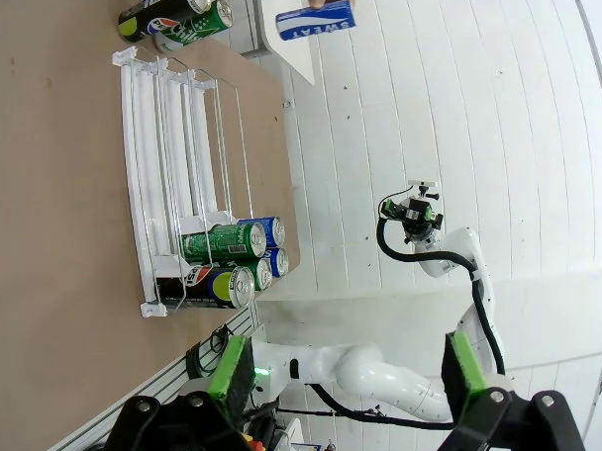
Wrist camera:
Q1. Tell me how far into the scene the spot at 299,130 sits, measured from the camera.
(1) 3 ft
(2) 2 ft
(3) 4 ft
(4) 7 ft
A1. (4)

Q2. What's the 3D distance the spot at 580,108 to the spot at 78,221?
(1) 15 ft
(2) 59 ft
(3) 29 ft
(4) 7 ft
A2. (4)

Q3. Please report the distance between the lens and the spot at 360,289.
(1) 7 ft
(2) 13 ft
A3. (1)

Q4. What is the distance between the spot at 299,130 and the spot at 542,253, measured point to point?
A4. 5 ft.

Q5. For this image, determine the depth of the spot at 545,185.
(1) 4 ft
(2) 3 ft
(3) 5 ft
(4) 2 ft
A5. (3)

